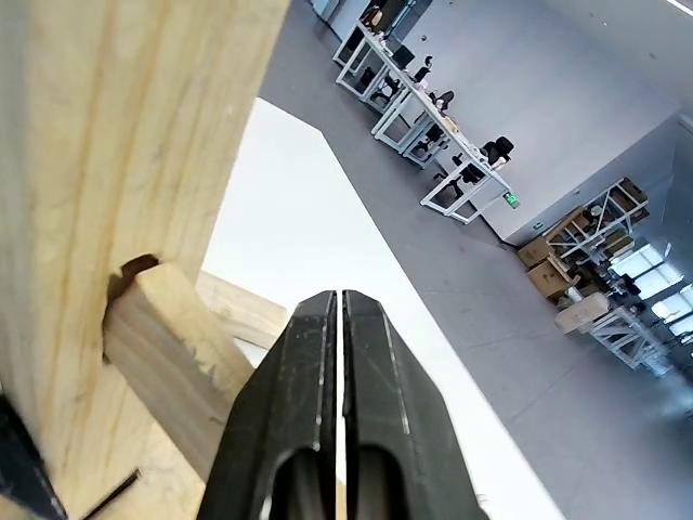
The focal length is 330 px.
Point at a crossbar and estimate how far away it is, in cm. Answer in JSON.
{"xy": [174, 359], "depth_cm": 7.6}
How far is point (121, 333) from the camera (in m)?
0.08
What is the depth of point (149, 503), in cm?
15.2
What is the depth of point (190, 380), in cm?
7.6
